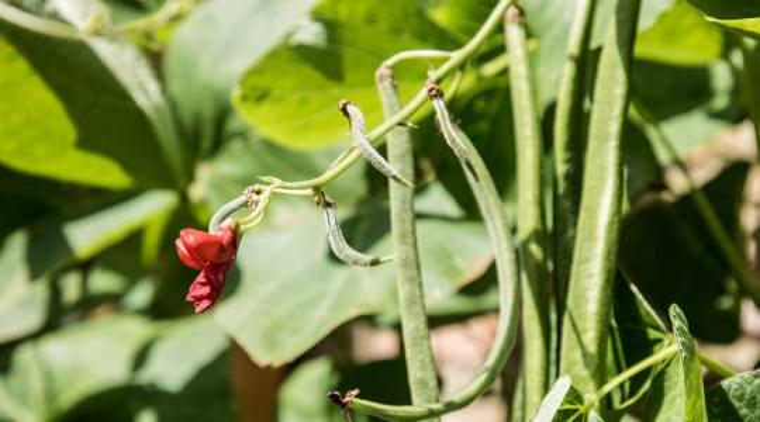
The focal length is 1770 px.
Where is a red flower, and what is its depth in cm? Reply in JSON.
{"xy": [207, 262], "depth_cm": 47.0}
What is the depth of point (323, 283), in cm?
68.1
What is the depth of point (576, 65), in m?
0.54
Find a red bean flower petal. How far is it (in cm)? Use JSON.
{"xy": [210, 245], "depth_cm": 46.7}
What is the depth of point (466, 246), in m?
0.66
